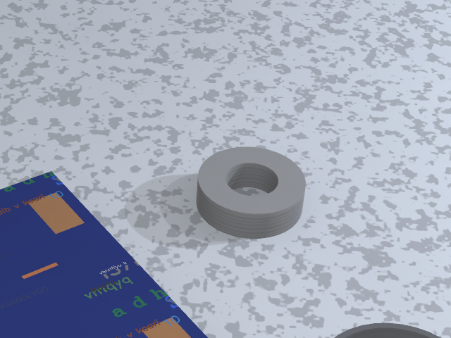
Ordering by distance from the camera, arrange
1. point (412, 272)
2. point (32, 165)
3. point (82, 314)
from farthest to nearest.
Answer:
1. point (32, 165)
2. point (412, 272)
3. point (82, 314)

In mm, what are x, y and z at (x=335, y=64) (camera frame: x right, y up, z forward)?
(78, 75, 884)

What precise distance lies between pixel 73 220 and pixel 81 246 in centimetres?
2.2

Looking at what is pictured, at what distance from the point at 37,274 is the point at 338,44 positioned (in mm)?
336

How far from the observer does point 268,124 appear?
0.82 metres

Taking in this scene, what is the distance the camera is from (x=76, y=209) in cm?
71.2

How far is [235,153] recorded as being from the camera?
2.497 ft

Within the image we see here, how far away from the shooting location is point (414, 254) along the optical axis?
2.383 feet

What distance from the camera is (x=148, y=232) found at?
28.57 inches

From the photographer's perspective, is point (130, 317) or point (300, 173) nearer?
point (130, 317)

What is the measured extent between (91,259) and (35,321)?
0.06 m

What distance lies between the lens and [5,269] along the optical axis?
66.9 cm

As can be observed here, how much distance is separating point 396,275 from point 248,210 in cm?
9.3

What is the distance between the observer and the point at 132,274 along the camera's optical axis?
67.2cm

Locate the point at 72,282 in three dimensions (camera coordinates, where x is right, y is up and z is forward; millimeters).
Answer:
(-82, -61, 664)

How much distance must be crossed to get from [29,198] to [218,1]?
289mm

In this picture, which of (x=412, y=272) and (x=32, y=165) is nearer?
(x=412, y=272)

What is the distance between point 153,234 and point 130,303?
7.9 centimetres

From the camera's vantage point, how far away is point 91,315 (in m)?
0.65

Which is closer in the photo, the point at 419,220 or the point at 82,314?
the point at 82,314

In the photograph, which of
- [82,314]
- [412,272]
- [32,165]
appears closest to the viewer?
[82,314]

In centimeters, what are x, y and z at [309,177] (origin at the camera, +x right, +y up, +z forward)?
(5.2, -0.6, 77.8)

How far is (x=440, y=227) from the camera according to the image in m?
0.75
